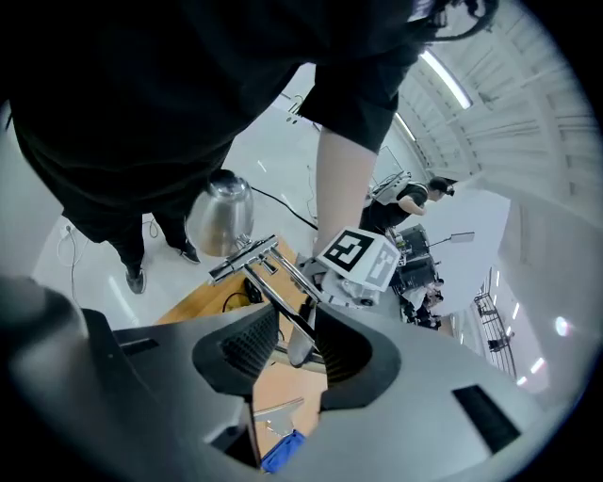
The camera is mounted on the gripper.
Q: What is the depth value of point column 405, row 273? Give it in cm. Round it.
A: 251 centimeters
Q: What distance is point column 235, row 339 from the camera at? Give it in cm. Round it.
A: 6 centimeters
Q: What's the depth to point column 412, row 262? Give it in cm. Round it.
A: 243 centimeters
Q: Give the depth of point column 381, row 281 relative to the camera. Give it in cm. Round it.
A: 17 centimeters
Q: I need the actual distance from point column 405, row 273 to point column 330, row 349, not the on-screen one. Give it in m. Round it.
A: 3.31 meters
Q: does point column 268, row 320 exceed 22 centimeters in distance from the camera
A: no
